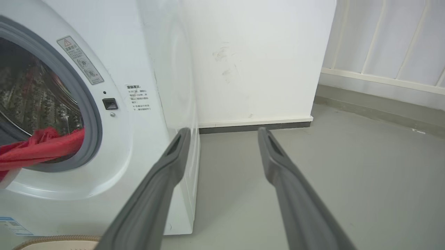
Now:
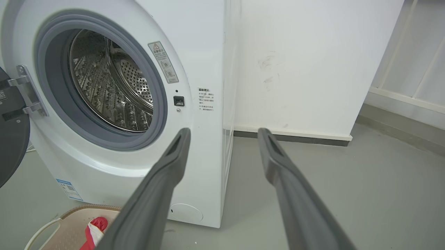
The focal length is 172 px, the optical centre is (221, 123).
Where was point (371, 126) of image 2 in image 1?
[328, 104]
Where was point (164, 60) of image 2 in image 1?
[81, 58]
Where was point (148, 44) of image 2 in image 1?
[58, 41]
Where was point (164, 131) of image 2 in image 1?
[102, 141]
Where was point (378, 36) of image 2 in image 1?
[321, 17]
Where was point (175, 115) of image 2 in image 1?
[111, 121]
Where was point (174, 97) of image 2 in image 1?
[104, 100]
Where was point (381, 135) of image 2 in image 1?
[339, 112]
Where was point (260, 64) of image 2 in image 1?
[214, 57]
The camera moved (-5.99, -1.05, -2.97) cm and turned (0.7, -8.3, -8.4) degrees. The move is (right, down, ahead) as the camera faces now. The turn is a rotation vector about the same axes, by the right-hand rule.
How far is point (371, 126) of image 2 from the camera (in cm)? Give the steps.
Same point in image 1: (328, 104)
Lens distortion: small
Corrected for the turn = (328, 104) rotated by (-0.7, 8.3, 8.4) degrees = (368, 124)
Shift in x = 368 - 371 = -3 px, too small to triangulate
Depth by eye ≈ 118.8 cm
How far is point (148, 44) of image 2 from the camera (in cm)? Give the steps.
Same point in image 1: (58, 41)
Lens distortion: too large to triangulate
Depth by eye ≈ 32.5 cm
